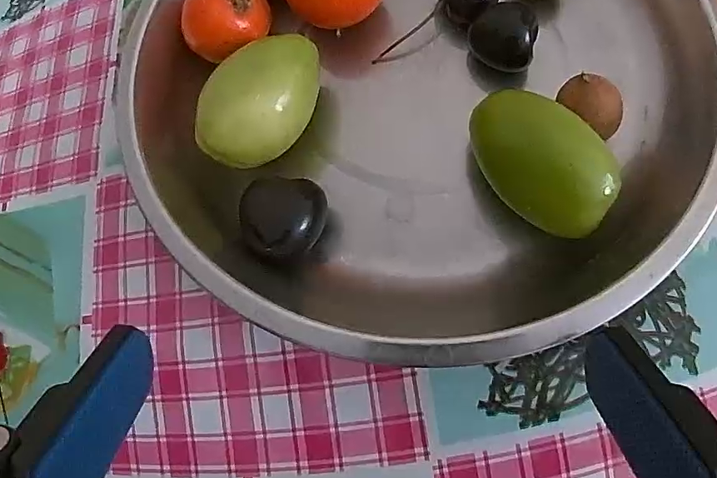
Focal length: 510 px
**which is bigger, the metal bowl located at x=425, y=271 or the dark fruit located at x=282, y=214, in real life?**
the metal bowl

**In the wrist camera image, does the deeper green oval fruit located at x=550, y=169 need to be moved right or left to be at the metal bowl located at x=425, y=271?**
left

**The metal bowl located at x=425, y=271 is fixed in place; which horizontal direction should the dark fruit located at x=282, y=214 be shifted to reach it?**
right

